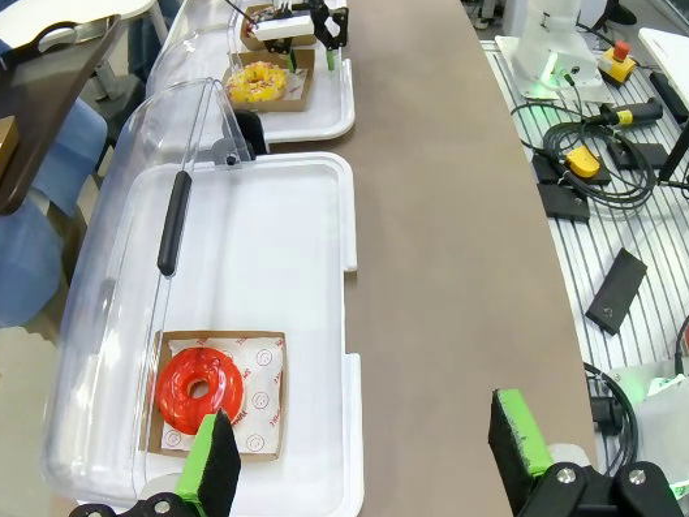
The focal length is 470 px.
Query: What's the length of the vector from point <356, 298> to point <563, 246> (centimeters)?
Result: 40.5
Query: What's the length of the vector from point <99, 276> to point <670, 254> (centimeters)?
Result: 85.9
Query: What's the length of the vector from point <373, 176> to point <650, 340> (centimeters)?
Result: 49.8
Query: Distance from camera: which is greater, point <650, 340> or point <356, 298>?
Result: point <650, 340>
